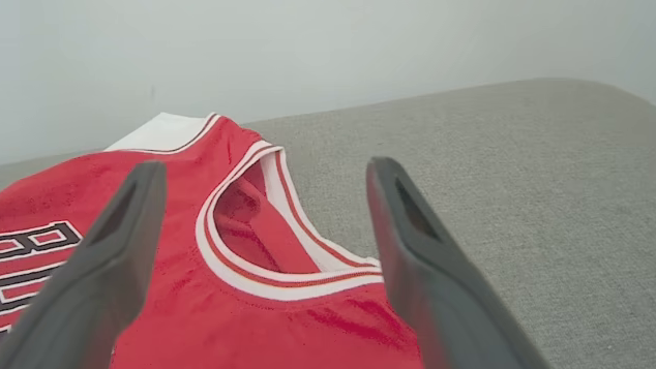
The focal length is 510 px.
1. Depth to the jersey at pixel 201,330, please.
25.0 cm
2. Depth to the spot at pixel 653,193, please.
33.8 cm
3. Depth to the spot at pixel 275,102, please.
65.7 cm
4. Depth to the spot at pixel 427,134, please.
42.9 cm
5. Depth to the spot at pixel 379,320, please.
24.1 cm
